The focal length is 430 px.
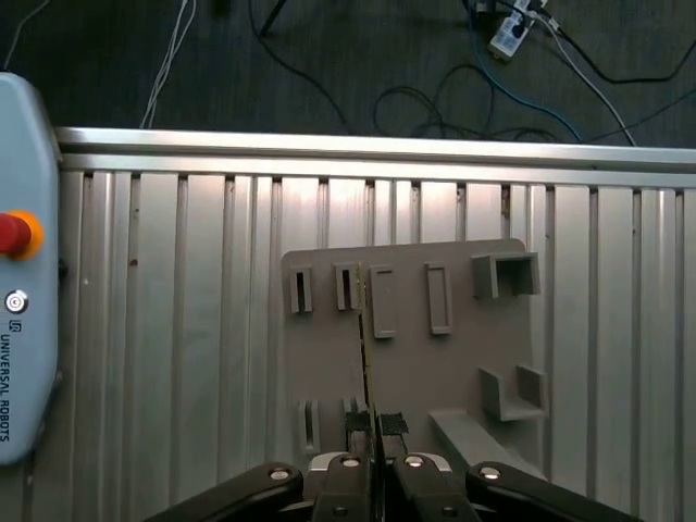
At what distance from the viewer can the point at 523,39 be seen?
4.103 ft

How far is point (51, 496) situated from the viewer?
0.352 m

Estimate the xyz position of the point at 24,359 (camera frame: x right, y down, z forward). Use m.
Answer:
(-0.240, 0.069, 0.318)

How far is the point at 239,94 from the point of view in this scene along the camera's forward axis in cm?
120.9

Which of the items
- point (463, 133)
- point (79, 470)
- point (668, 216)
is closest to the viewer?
point (79, 470)

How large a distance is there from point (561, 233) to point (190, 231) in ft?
1.056

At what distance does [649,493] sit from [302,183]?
404 millimetres

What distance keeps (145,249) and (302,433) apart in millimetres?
201

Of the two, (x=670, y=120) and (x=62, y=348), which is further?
(x=670, y=120)

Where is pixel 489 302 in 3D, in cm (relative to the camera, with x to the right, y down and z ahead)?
(12.2, 3.0, 36.5)

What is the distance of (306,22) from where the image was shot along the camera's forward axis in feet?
4.013

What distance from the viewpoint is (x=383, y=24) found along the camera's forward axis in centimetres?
123.1

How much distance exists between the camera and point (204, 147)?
366 millimetres

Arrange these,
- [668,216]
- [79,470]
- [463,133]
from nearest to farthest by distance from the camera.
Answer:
[79,470] < [668,216] < [463,133]

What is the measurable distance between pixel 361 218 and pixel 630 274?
9.60 inches

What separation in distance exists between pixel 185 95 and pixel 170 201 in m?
0.989

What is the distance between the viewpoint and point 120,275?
0.362 metres

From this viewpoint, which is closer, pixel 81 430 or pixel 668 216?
pixel 81 430

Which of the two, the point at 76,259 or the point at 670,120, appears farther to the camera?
the point at 670,120

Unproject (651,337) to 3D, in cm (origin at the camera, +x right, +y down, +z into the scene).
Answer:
(27.1, 6.2, 37.7)

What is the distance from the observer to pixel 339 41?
1224 mm

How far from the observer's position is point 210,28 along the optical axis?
1.215m
